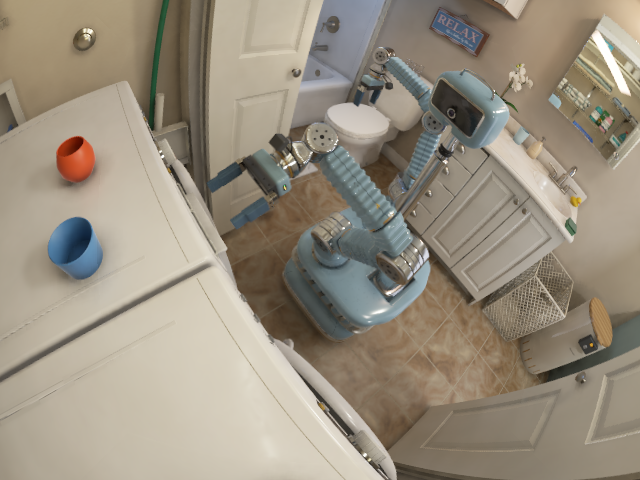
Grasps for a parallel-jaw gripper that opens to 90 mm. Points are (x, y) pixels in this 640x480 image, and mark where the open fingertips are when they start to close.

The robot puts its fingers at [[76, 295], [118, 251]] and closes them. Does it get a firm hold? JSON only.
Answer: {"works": false, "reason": "slips"}

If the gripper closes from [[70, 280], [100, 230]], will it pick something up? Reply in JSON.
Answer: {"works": true}

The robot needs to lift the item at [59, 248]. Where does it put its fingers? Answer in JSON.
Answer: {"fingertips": [[58, 271], [98, 231]]}

